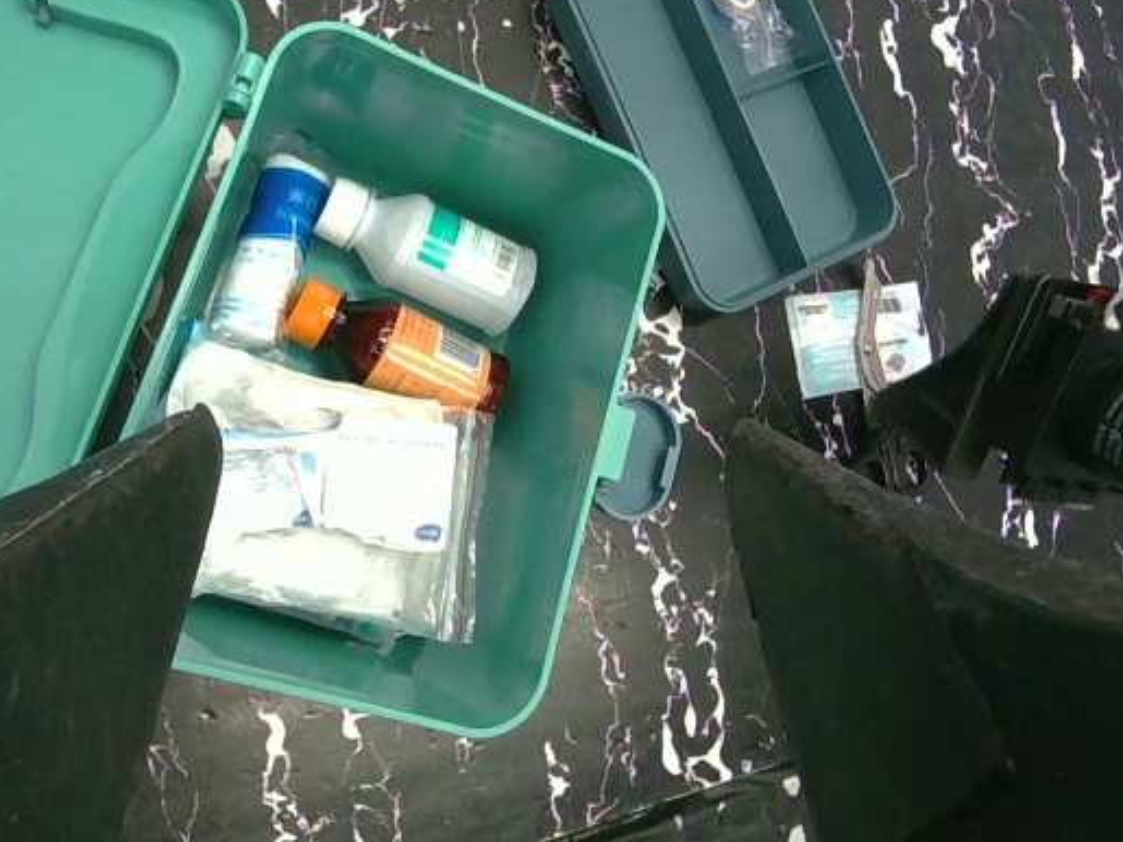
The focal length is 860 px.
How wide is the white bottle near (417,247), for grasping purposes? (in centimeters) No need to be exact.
About 4 centimeters.

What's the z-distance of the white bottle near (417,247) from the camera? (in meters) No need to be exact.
About 0.38 meters.

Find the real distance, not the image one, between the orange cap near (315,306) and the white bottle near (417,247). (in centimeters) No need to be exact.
About 5 centimeters.

